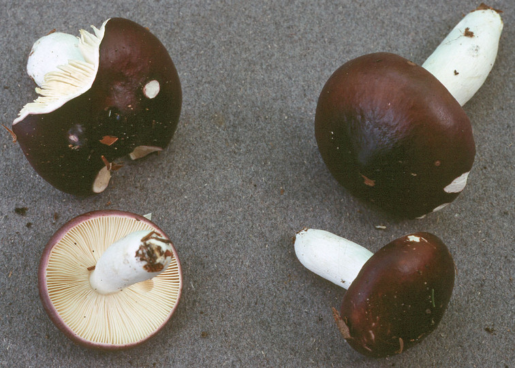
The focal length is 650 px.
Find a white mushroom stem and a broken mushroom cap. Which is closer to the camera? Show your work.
White mushroom stem: at (467, 54), depth ≈ 36.9 cm
Broken mushroom cap: at (98, 103), depth ≈ 31.8 cm
Depths: 31.8 < 36.9
Closer: broken mushroom cap
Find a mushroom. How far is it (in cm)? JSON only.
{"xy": [407, 120], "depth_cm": 32.1}
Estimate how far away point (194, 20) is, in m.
0.422
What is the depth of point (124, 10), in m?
0.418
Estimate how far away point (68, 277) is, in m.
0.332
